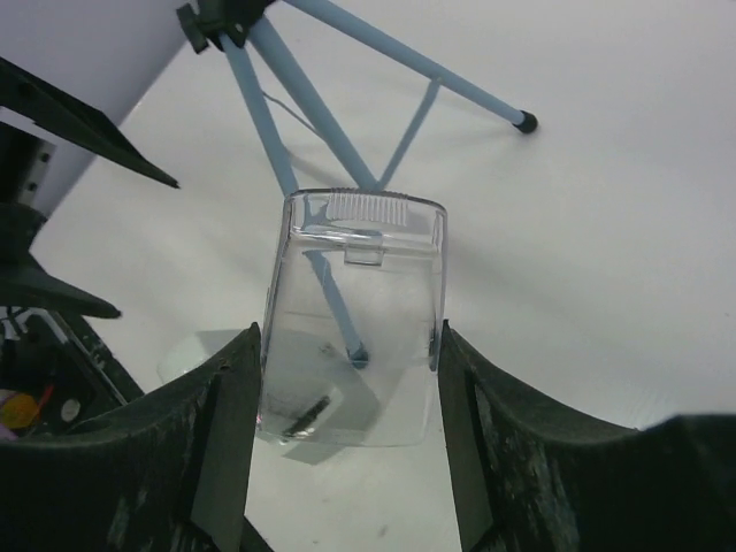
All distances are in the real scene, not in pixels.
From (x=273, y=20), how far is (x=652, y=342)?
2.227ft

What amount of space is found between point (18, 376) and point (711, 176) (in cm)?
79.4

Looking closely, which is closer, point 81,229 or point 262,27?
point 262,27

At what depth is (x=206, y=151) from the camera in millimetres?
651

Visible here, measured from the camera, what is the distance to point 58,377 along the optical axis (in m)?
0.60

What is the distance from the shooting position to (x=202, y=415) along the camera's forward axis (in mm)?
86

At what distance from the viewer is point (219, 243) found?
0.58 m

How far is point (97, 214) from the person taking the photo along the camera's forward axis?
0.70m

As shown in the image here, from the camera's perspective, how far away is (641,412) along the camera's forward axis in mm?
358

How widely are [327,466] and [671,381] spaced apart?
310 mm

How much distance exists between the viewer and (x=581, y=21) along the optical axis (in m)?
0.50

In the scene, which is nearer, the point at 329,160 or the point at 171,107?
the point at 329,160

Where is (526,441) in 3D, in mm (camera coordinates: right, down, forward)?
(22, 23, 63)

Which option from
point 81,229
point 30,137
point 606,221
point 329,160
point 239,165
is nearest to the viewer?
point 30,137

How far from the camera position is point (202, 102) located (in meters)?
0.69

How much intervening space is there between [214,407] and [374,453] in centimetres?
36.0

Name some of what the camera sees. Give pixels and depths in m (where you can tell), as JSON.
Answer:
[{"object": "tripod legs", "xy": [305, 109], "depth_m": 0.352}, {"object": "clear plastic cover", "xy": [351, 316]}]

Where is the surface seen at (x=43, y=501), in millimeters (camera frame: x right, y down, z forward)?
(-36, 25, 49)
